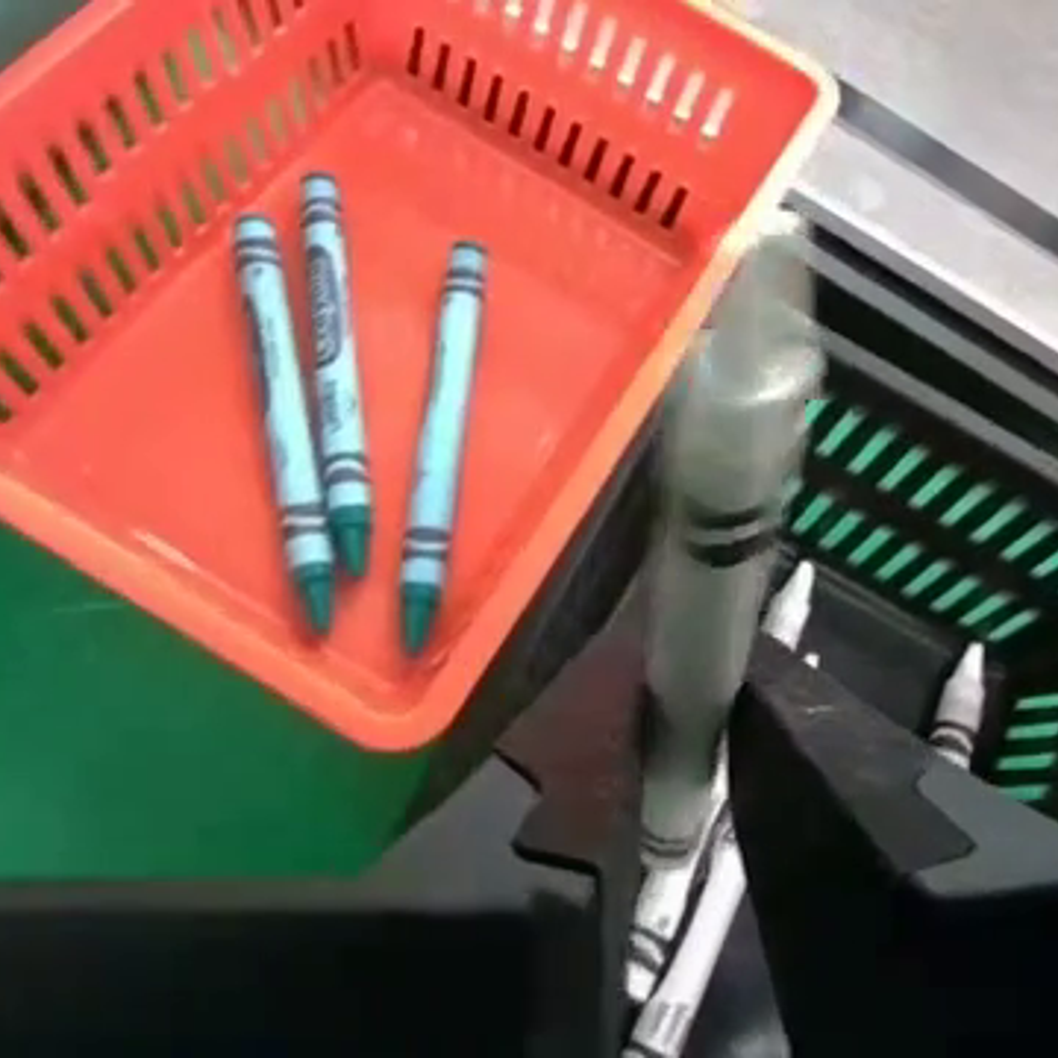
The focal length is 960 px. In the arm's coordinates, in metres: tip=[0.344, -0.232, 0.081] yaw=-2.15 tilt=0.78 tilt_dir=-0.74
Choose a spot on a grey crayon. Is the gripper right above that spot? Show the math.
Grey crayon: pixel (712, 545)
Spot straight below the gripper: (705, 684)
Error right in the image ~ -0.007 m
Error up in the image ~ 0.002 m
Image right, in the arm's axes = (cos(yaw), sin(yaw)) = (cos(-2.15), sin(-2.15)) = (-0.547, -0.837)
Image up, in the arm's axes = (-sin(yaw), cos(yaw)) = (0.837, -0.547)
Move = error right * image right + error up * image up = -0.007 * (-0.547, -0.837) + 0.002 * (0.837, -0.547) = (0.006, 0.005) m
New position = tip + move = (0.344, -0.232) + (0.006, 0.005) = (0.350, -0.227) m
Distance to move = sqrt(0.006**2 + 0.005**2) = 0.008 m
Lined up (within 0.02 m)? 0.008 < 0.02, so yes
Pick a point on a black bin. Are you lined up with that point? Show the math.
Black bin: pixel (1015, 636)
Spot straight below the gripper: (705, 684)
Error right in the image ~ 0.087 m
Error up in the image ~ 0.031 m
Image right, in the arm's axes = (cos(yaw), sin(yaw)) = (cos(-2.15), sin(-2.15)) = (-0.547, -0.837)
Image up, in the arm's axes = (-sin(yaw), cos(yaw)) = (0.837, -0.547)
Move = error right * image right + error up * image up = 0.087 * (-0.547, -0.837) + 0.031 * (0.837, -0.547) = (-0.022, -0.090) m
New position = tip + move = (0.344, -0.232) + (-0.022, -0.090) = (0.322, -0.322) m
Distance to move = sqrt((-0.022)**2 + (-0.090)**2) = 0.093 m
Lined up (within 0.02 m)? 0.093 >= 0.02, so no
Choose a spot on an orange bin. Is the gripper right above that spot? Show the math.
Orange bin: pixel (148, 295)
Spot straight below the gripper: (705, 684)
Error right in the image ~ -0.096 m
Error up in the image ~ 0.092 m
Image right, in the arm's axes = (cos(yaw), sin(yaw)) = (cos(-2.15), sin(-2.15)) = (-0.547, -0.837)
Image up, in the arm's axes = (-sin(yaw), cos(yaw)) = (0.837, -0.547)
Move = error right * image right + error up * image up = -0.096 * (-0.547, -0.837) + 0.092 * (0.837, -0.547) = (0.130, 0.030) m
New position = tip + move = (0.344, -0.232) + (0.130, 0.030) = (0.474, -0.202) m
Distance to move = sqrt(0.130**2 + 0.030**2) = 0.133 m
Lined up (within 0.02 m)? 0.133 >= 0.02, so no
